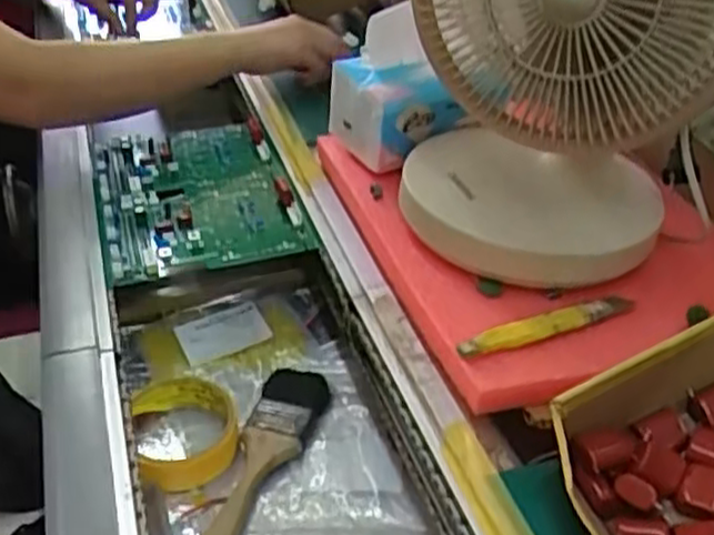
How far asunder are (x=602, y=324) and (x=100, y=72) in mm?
472

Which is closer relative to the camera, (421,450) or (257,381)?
(421,450)

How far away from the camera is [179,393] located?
0.632 meters

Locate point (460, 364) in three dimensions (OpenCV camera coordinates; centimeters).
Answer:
(6.4, 6.0, 50.4)

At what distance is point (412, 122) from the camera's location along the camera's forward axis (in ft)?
2.193

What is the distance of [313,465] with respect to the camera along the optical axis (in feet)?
1.948

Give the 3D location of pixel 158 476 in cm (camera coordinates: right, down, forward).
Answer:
(-13.8, 14.5, 56.5)

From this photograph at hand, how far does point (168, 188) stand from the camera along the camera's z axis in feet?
2.440

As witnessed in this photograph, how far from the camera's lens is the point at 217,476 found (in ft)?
1.918

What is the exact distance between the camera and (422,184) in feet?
1.943

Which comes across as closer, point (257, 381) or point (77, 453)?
point (77, 453)

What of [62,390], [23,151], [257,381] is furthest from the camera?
[23,151]

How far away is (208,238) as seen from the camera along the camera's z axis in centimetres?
68.2

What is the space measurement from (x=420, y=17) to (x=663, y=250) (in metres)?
0.246

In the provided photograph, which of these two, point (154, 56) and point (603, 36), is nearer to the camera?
point (603, 36)

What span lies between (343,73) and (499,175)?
170 millimetres

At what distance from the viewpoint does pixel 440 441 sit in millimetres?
502

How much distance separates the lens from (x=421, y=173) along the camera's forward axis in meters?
0.606

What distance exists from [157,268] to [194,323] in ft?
0.248

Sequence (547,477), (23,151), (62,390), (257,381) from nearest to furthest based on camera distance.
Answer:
(547,477) < (62,390) < (257,381) < (23,151)

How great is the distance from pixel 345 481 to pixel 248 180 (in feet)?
0.949

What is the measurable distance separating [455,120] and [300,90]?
0.236m

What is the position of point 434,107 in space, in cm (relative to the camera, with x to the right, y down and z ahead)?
(6.4, -13.1, 66.9)
